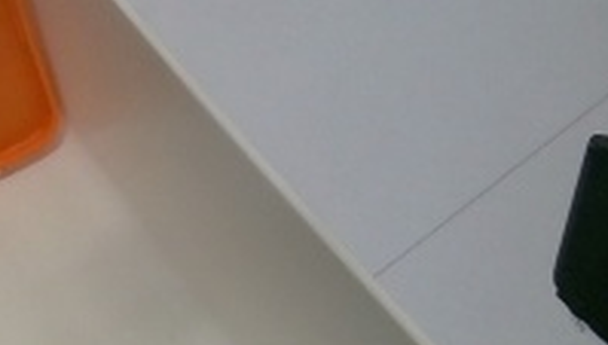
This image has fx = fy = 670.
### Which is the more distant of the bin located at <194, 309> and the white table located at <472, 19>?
Depth comparison of the bin located at <194, 309> and the white table located at <472, 19>: the farther is the white table.

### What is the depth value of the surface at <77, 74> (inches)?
The surface at <77, 74> appears at a camera distance of 8.9 inches.

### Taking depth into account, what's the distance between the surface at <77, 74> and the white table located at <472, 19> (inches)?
The straight-line distance between the surface at <77, 74> and the white table located at <472, 19> is 8.5 inches.

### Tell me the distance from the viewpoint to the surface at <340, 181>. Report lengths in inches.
From where the picture was taken, the surface at <340, 181> is about 11.2 inches away.

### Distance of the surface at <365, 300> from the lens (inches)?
Measured from the camera, the surface at <365, 300> is 6.0 inches away.

